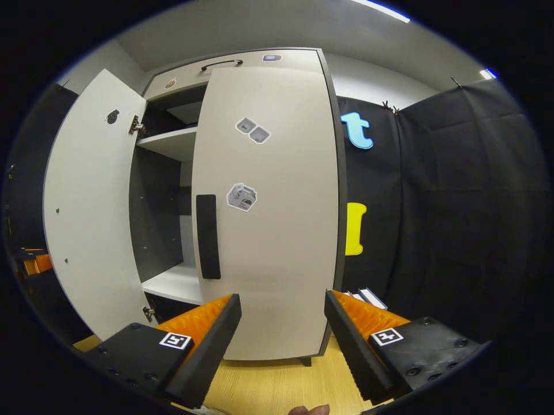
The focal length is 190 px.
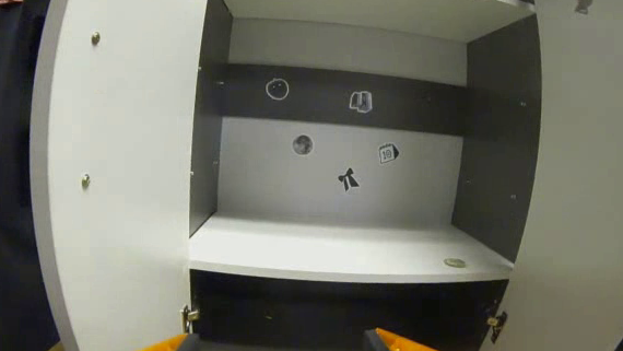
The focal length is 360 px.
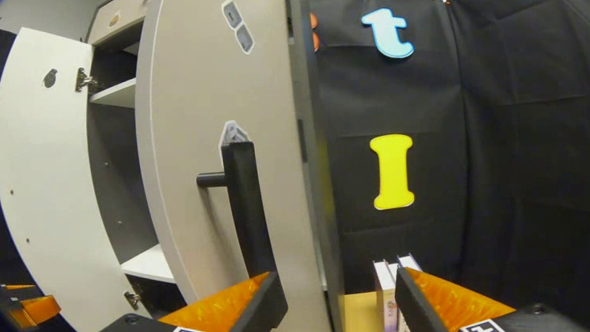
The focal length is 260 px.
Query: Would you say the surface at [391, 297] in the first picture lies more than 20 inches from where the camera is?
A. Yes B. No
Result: A
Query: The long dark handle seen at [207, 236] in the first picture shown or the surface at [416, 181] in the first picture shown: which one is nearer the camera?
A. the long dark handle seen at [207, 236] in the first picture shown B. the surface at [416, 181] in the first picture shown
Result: A
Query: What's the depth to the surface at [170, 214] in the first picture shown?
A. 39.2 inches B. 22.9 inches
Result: B
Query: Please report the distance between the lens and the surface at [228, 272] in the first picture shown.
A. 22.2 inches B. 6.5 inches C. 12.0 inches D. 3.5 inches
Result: C
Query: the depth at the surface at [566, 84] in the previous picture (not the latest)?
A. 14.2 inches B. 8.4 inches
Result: A
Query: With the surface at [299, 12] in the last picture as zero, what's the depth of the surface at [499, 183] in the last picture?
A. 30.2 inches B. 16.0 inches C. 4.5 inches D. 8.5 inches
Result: B
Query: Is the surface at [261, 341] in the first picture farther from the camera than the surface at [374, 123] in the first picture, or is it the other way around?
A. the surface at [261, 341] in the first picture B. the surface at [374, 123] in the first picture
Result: B
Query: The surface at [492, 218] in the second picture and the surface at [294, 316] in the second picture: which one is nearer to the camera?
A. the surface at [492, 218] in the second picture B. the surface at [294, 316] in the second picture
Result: A
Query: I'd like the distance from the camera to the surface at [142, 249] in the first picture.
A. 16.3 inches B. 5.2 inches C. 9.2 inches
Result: A
